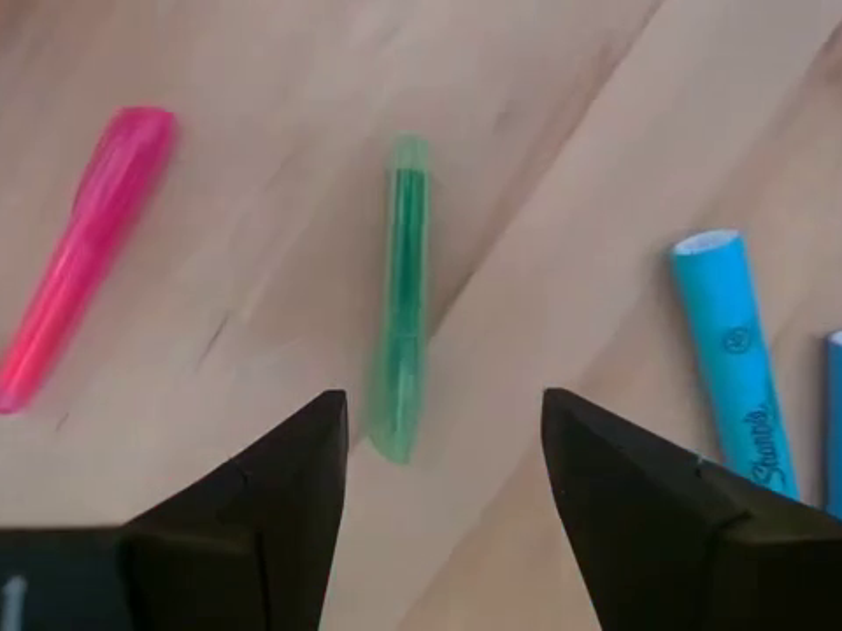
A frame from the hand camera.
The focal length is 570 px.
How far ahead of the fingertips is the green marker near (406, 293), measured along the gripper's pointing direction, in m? 0.056 metres more.
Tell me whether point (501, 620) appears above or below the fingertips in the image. Point (501, 620) appears below the fingertips in the image.
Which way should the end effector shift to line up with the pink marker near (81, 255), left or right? Left, as far as I can tell.
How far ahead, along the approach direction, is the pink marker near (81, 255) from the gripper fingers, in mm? Roughly 44 millimetres.
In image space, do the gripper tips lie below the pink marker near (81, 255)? Yes.
